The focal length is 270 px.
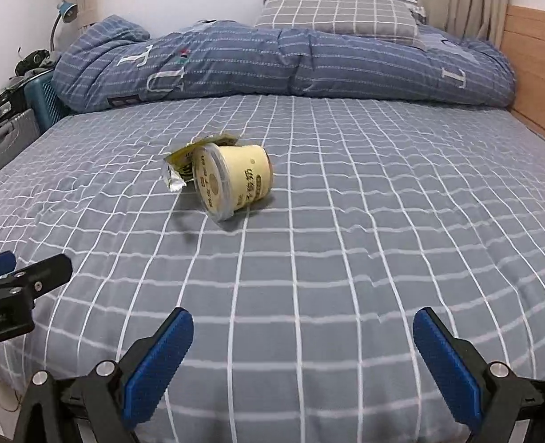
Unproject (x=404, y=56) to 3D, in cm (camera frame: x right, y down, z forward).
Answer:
(40.4, -54.1, 68.9)

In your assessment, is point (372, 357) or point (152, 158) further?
point (152, 158)

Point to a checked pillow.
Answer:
(339,18)

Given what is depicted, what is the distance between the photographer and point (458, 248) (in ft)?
0.85

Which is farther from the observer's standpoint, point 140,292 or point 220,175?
point 220,175

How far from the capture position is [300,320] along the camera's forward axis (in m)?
0.20

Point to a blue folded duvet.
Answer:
(281, 67)

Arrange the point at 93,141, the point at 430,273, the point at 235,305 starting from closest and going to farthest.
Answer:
the point at 235,305 < the point at 430,273 < the point at 93,141

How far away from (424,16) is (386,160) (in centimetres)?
111.2

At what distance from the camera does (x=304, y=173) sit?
0.38m

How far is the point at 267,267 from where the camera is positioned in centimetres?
24.7

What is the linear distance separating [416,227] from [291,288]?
17.3 cm

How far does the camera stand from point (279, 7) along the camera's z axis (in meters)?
0.85

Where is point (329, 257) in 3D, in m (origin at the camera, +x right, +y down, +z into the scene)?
(0.053, 0.034, 0.253)

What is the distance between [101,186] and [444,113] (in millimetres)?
971

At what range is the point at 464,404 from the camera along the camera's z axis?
0.169 feet

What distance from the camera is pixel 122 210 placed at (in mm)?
339

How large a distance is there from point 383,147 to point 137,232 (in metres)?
0.43

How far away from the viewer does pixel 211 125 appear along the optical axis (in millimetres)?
594
